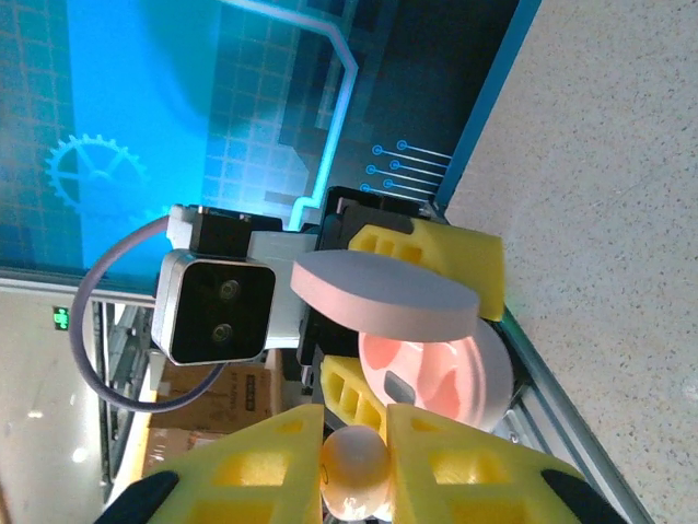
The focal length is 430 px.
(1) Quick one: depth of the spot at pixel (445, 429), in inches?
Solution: About 3.0 in.
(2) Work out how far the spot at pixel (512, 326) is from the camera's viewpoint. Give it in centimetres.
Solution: Approximately 52.8 cm.
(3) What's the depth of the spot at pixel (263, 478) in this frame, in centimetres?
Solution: 7.2 cm, roughly.
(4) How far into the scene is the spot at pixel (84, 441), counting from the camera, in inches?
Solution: Around 154.3 in.
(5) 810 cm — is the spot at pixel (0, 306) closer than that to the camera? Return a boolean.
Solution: true
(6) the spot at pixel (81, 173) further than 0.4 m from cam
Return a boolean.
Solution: true
